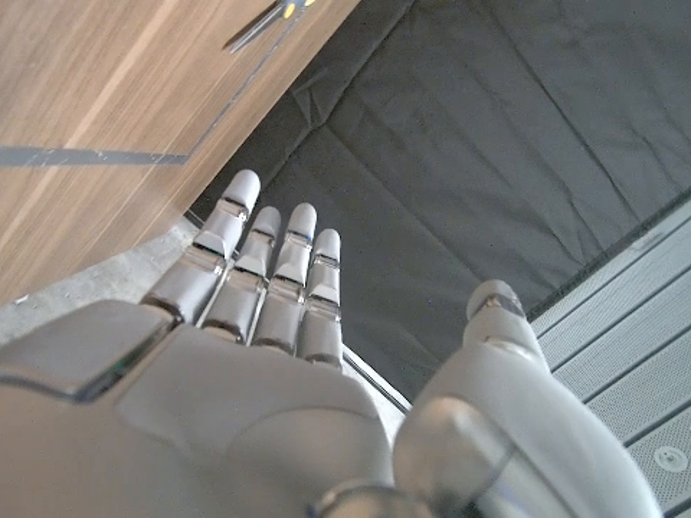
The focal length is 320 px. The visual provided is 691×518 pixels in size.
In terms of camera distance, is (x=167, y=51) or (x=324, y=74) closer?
(x=167, y=51)

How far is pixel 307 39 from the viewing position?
0.58 meters

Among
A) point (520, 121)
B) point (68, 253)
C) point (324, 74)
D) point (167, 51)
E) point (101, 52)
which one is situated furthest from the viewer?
point (520, 121)

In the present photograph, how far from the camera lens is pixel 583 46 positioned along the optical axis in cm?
76.3

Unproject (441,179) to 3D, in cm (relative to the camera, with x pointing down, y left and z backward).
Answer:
(-18.0, -23.0, -82.3)

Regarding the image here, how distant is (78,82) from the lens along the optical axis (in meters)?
0.21

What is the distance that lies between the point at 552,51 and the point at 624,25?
5.72 inches

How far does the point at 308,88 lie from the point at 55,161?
588 millimetres

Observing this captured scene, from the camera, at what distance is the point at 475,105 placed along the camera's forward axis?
0.78 m

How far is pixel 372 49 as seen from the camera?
726 millimetres

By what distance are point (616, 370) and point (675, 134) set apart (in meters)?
0.93

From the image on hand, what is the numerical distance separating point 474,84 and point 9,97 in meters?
0.81

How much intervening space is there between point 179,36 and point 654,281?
1.50 metres

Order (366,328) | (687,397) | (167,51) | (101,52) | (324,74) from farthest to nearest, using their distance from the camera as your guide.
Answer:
(687,397) > (366,328) > (324,74) > (167,51) > (101,52)

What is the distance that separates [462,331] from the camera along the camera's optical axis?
96.3cm

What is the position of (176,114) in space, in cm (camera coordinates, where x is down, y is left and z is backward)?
(-15.8, 20.1, -36.4)

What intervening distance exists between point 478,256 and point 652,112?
1.525ft

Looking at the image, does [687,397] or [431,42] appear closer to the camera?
[431,42]

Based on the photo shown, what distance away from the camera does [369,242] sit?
85.8 cm

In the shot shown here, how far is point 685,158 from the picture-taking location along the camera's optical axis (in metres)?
0.85

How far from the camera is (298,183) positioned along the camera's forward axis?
0.80 meters

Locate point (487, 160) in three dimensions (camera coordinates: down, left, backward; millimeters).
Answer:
(-218, -335, -818)

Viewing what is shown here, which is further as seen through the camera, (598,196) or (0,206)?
(598,196)
